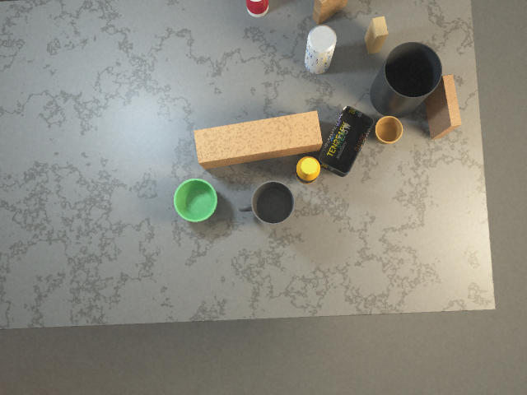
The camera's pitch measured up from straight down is 5°.
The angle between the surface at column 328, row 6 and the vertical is 0°.
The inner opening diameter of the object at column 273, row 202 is 3.1 inches.
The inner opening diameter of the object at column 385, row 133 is 2.0 inches.
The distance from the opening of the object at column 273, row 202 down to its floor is 3.5 inches.
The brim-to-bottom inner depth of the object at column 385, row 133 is 1.5 inches.
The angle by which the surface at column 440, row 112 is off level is 90°.
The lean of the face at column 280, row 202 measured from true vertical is 90°.
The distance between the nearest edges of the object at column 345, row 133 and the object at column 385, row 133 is 0.2 inches.
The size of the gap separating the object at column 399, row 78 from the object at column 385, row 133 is 0.3 inches.
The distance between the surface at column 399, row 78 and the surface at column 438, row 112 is 4.9 inches.
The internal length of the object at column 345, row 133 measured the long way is 4.8 inches.
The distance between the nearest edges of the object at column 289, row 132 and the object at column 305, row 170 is 0.7 inches.
